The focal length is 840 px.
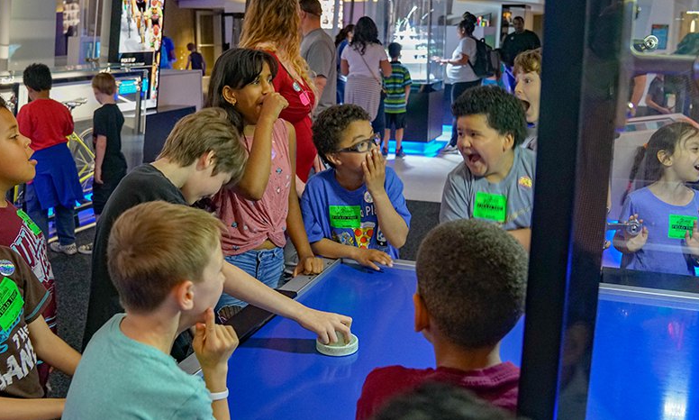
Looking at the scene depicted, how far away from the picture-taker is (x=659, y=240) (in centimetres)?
135

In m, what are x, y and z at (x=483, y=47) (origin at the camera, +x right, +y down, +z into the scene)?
(1.45, -1.75, 9.25)

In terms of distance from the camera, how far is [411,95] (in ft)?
32.2

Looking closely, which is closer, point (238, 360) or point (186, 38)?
point (238, 360)

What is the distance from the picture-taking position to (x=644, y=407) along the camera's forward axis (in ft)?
3.98

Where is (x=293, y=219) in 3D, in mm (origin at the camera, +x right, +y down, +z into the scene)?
(-170, 29, 2544)

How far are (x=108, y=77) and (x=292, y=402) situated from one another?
14.5 feet

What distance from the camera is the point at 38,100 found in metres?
4.69

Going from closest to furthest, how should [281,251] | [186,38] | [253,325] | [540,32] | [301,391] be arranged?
[540,32] → [301,391] → [253,325] → [281,251] → [186,38]

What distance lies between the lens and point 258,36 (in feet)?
10.3

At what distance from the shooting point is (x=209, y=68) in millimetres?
15380

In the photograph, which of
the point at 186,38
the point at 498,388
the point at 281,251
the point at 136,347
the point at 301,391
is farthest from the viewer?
the point at 186,38

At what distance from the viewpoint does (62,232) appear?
5034 mm

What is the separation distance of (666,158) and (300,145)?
6.57 ft

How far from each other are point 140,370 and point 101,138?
163 inches

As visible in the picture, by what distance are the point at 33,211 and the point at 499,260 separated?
4.27m

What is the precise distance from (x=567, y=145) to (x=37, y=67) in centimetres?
445

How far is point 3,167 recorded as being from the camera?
6.12 feet

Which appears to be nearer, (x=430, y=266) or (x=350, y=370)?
(x=430, y=266)

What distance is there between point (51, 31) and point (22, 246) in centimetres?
452

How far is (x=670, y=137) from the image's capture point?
1.19m

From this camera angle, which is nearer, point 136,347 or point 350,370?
point 136,347

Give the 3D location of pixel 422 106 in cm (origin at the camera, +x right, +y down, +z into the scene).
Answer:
(85, -119, 982)
